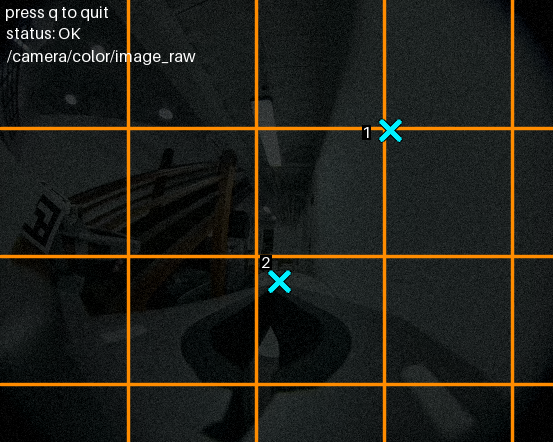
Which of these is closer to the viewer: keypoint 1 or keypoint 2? Keypoint 1.
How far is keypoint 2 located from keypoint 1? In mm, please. 1182 millimeters.
